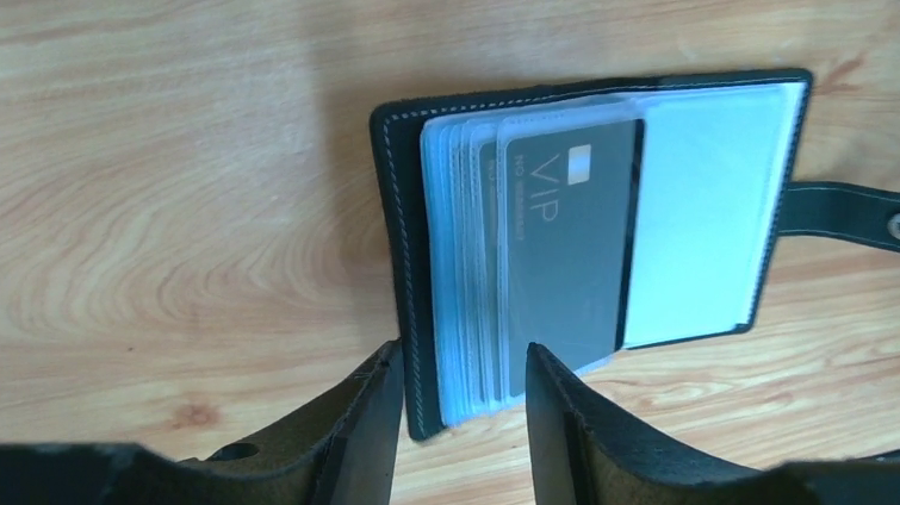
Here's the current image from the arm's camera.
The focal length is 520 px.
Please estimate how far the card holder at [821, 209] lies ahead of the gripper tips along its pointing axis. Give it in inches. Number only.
2.7

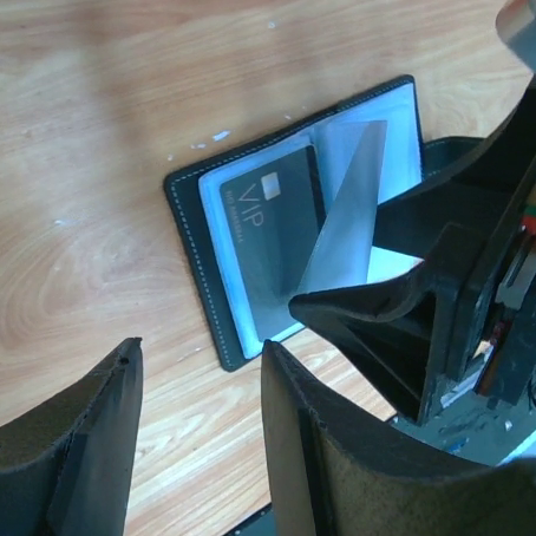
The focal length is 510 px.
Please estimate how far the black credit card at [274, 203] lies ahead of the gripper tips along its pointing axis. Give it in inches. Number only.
4.0

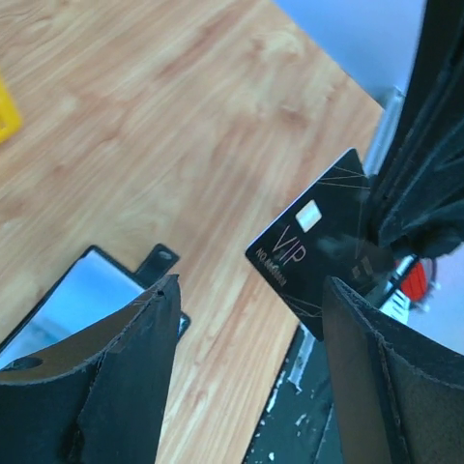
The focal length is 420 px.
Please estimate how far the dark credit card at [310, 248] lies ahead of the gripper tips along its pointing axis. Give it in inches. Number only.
0.5

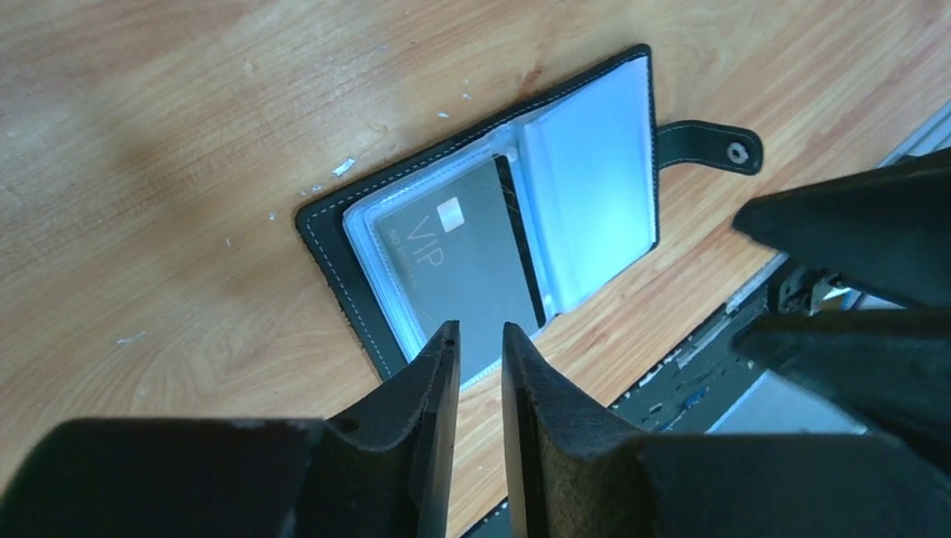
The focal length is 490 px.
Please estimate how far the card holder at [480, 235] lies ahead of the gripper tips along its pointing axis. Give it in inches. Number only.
1.7

